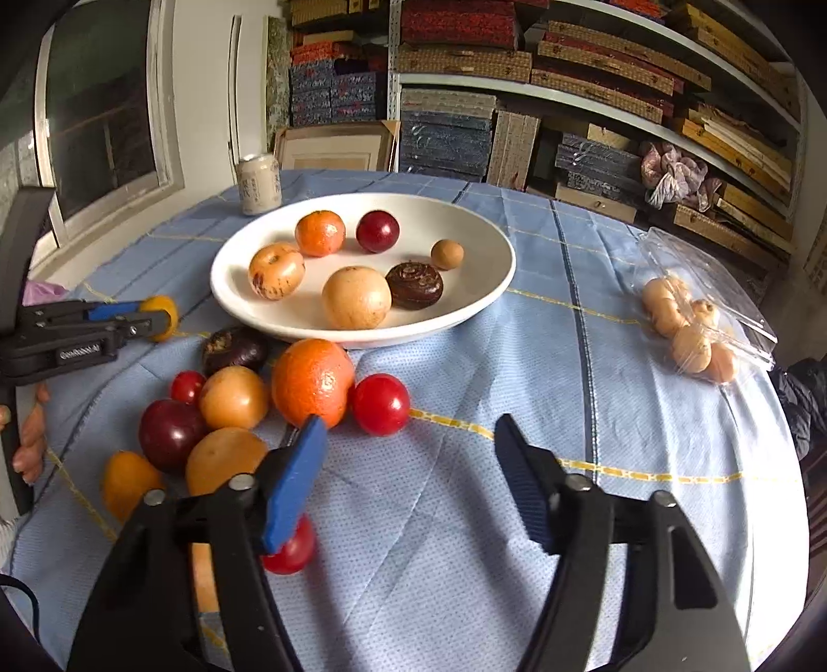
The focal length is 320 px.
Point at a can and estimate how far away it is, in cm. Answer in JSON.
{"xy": [260, 185], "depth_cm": 37.7}
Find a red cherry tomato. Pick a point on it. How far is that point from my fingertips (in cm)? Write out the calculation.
Where the fingertips would meet: pixel (411, 427), depth: about 12.9 cm
Red cherry tomato: pixel (381, 405), depth: about 14.8 cm
Ahead = object depth - fingertip depth = 14.8 - 12.9 = 1.9 cm
Right of the fingertips: about -1.4 cm
Down from the fingertips: about -0.6 cm
Distance = sqrt(ahead^2 + right^2 + down^2) = sqrt(1.9^2 + (-1.4)^2 + (-0.6)^2) = 2.4 cm
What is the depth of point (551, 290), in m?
0.276
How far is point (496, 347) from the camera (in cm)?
20.9
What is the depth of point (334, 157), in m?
1.224
